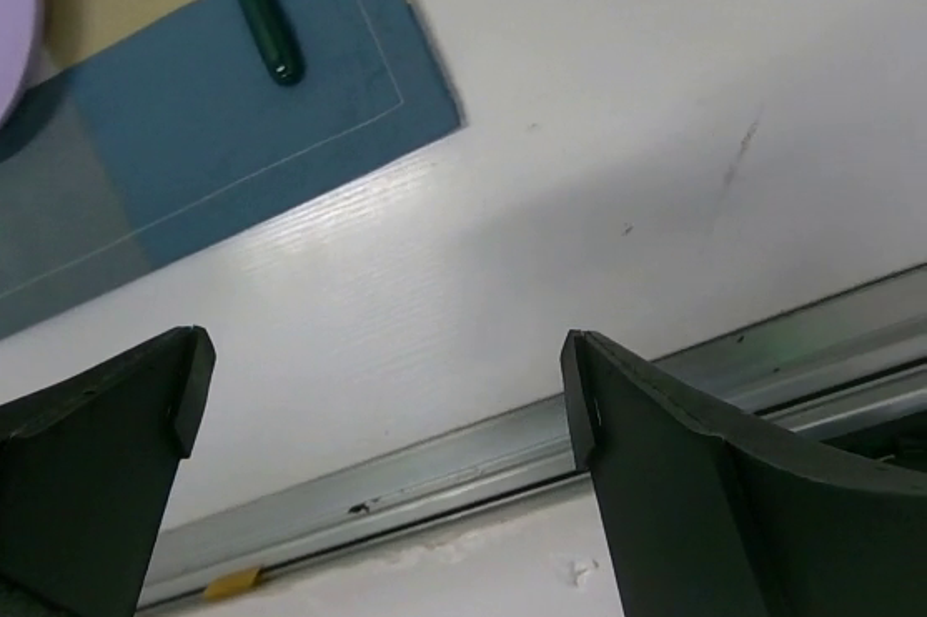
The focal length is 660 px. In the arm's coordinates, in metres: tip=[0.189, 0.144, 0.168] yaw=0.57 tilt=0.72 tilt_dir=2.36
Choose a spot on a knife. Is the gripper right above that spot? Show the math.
Knife: pixel (270, 29)
Spot straight below the gripper: (464, 247)
Gap right in the picture ≈ -0.088 m
Gap up in the picture ≈ 0.098 m
Picture right, in the arm's axes = (cos(yaw), sin(yaw)) = (cos(0.57), sin(0.57)) = (0.842, 0.540)
Picture up, in the arm's axes = (-sin(yaw), cos(yaw)) = (-0.540, 0.842)
Move = gap right × picture right + gap up × picture up = -0.088 × (0.842, 0.540) + 0.098 × (-0.540, 0.842) = (-0.127, 0.035) m
Goal = tip + move = (0.189, 0.144) + (-0.127, 0.035) = (0.062, 0.179) m
Length of the move = √((-0.127)² + 0.035²) = 0.132 m
Lined up (within 0.02 m)? 0.132 ≥ 0.02, so no
